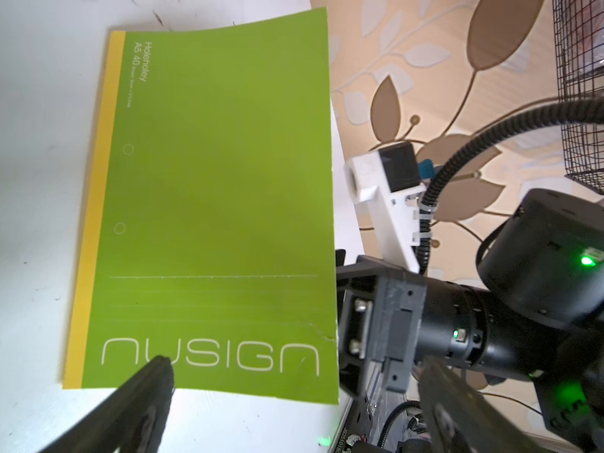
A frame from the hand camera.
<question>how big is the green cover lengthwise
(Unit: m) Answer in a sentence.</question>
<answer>Physically, the green cover is about 0.201 meters in length.</answer>
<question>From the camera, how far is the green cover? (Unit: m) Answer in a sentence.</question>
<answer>The green cover has a depth from the camera of 0.136 meters.</answer>
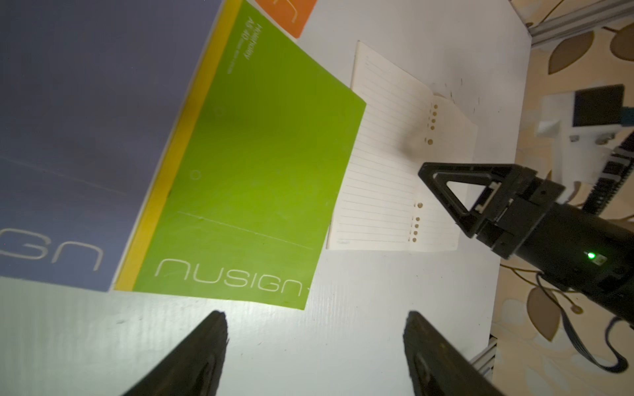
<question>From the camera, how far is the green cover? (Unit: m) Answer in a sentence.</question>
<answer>The green cover has a depth from the camera of 0.185 meters.</answer>
